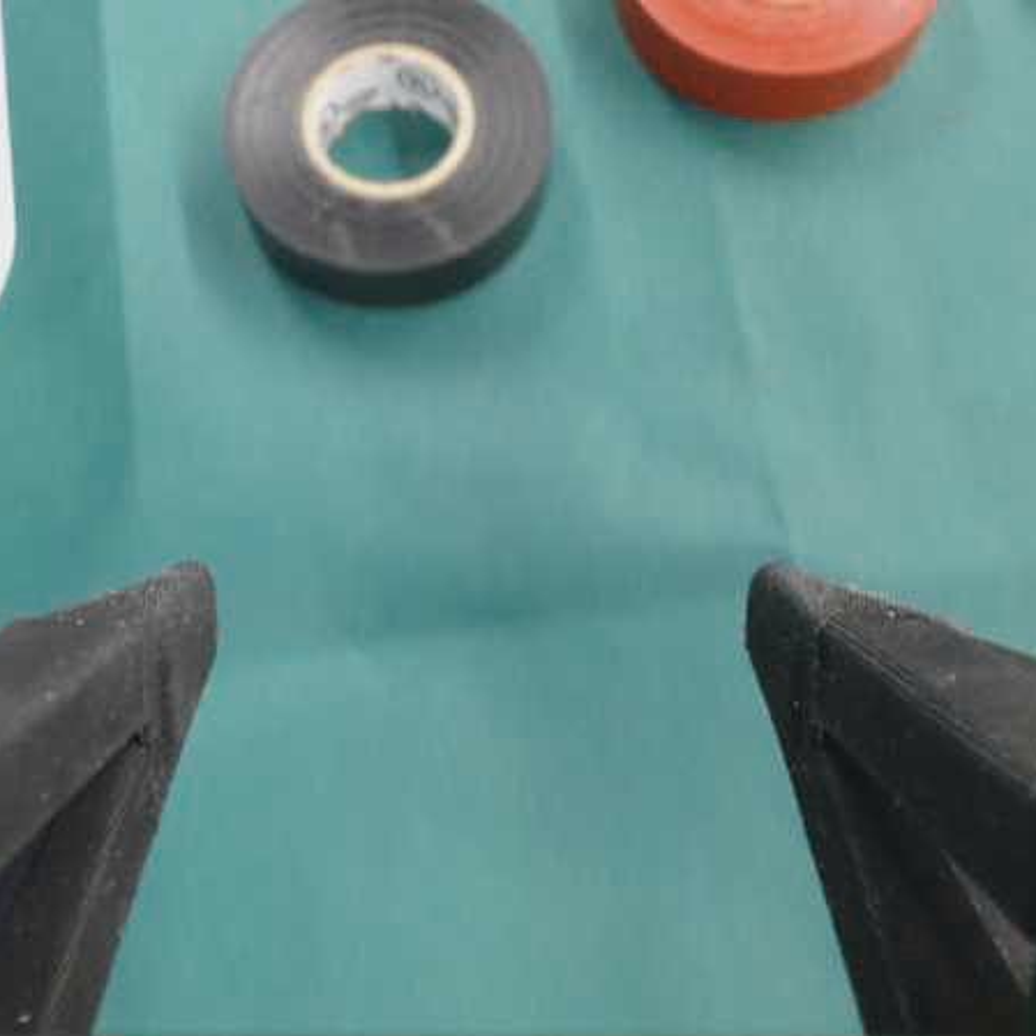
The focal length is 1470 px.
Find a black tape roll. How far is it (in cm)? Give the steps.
Pixel: (414, 241)
Endpoints: (229, 152), (550, 152)
Apparent size = 550 - 229 = 321 px
Real size ≈ 6.8 cm
Depth = focal length · real size / apparent size = 1470 · 6.8 / 321 = 31.1 cm
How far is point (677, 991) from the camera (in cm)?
28.0
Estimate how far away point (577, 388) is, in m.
0.315
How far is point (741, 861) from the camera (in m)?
0.286
